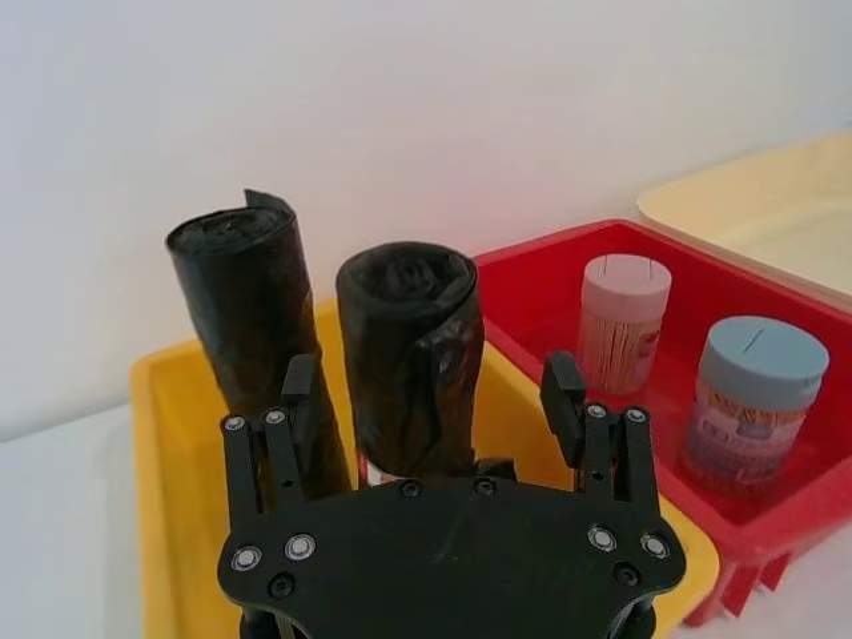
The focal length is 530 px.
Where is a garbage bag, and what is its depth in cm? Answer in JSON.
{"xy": [406, 312], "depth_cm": 14.0}
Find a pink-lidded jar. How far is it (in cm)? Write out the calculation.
Location: (623, 320)
Endpoints: (608, 393), (631, 254)
Size in the image = sqrt((631 - 608)^2 + (393 - 254)^2) = 141 px
Real size: about 8.9 cm
Depth = focal length * real size / size in the image = 530 * 8.9 / 141 = 33.5 cm
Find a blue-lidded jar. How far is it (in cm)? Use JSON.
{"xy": [752, 400], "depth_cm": 23.7}
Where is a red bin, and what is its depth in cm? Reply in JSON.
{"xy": [533, 248], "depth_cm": 38.4}
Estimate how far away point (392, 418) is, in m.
0.159
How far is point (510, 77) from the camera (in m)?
0.397
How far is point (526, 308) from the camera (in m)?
0.401
